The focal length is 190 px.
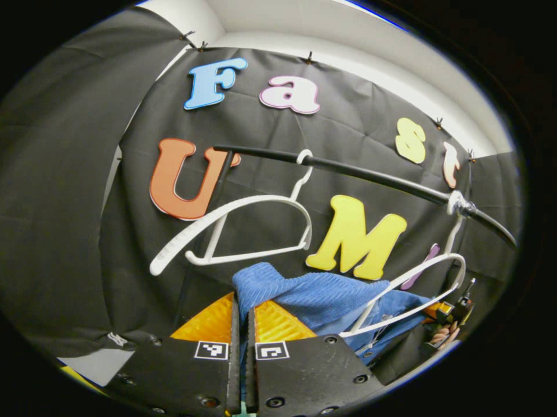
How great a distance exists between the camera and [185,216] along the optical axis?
52.7 cm

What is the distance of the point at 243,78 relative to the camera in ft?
1.838

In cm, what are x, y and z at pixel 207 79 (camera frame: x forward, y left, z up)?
(54.0, 25.4, 60.5)

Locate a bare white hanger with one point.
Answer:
(234,231)

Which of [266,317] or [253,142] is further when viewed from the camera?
[253,142]

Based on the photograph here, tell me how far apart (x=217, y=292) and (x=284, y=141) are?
2.016 ft

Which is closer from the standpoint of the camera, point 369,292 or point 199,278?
point 369,292

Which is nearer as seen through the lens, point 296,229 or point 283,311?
point 283,311

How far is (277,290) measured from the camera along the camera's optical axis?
0.122 meters

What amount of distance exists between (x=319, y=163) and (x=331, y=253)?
0.396 meters

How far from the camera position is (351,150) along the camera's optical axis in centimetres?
57.2

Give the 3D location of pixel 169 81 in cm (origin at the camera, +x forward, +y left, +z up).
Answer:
(50.3, 42.2, 62.4)

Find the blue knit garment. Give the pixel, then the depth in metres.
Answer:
(315, 292), 0.128 metres

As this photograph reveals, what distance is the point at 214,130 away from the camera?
554 millimetres

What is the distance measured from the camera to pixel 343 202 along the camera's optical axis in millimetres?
545

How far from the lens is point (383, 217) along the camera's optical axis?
1.842ft

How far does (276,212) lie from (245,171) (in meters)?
0.169

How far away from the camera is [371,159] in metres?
0.574

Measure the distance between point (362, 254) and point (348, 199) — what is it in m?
0.210

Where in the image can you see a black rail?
(367, 173)
